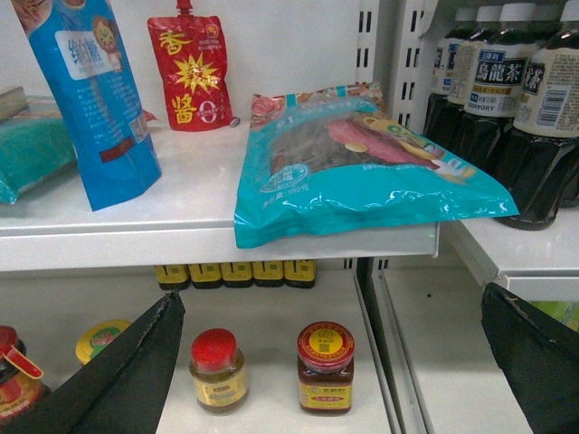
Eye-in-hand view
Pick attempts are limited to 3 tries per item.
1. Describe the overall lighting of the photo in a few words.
Bright and fairly even.
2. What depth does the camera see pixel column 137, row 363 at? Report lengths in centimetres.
Close to 7.5 cm.
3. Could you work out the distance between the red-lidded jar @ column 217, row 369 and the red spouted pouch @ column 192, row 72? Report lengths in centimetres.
The distance is about 39.8 cm.
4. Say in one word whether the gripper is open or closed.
Open
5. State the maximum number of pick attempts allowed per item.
A maximum of 3 tries is allowed per item.
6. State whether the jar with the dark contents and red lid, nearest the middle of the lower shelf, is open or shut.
The jar is shut, with its lid on.
